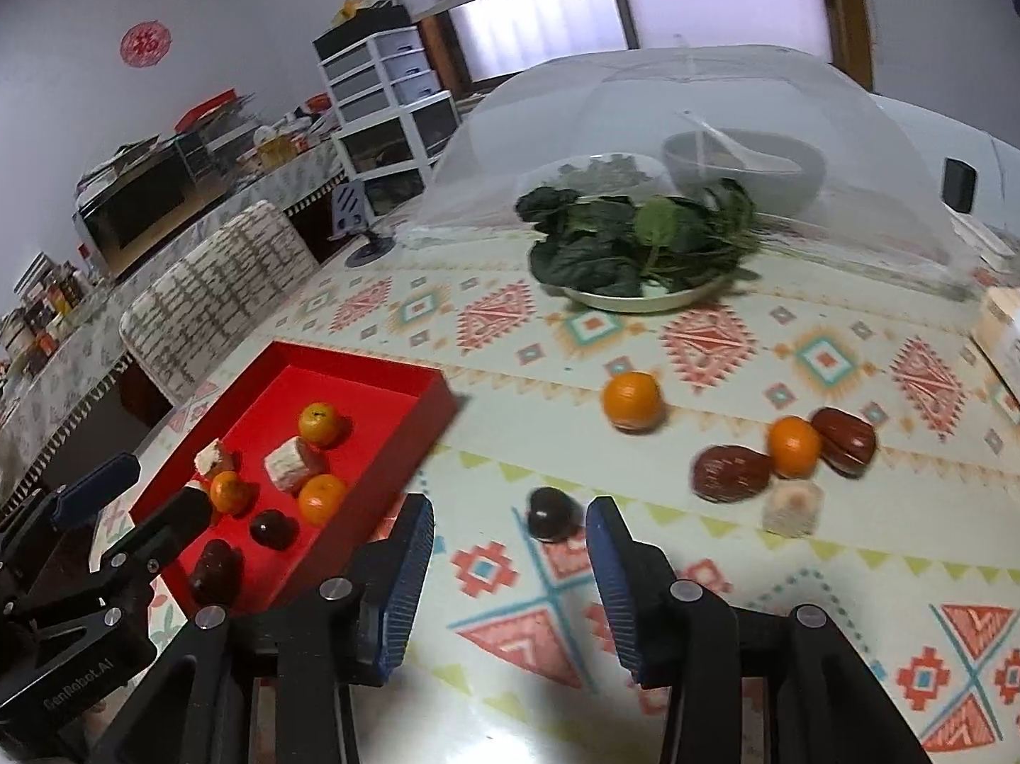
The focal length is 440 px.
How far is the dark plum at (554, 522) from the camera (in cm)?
22.4
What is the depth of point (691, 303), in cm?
32.4
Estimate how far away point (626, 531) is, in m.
0.098
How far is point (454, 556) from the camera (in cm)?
22.7
